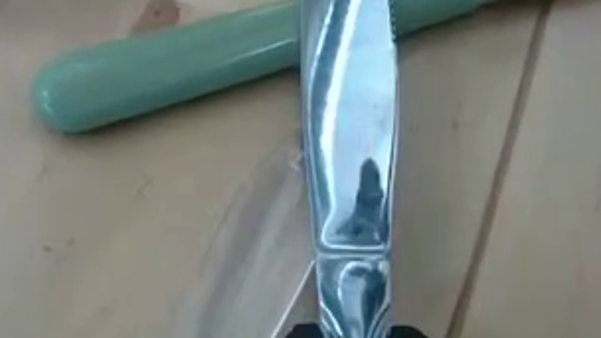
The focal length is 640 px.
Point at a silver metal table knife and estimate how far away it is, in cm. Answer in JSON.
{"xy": [346, 20], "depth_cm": 11.5}
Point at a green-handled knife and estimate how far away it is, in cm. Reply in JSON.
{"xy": [127, 78], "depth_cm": 11.7}
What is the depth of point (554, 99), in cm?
12.3
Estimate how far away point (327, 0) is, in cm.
11.7
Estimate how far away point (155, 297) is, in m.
0.11
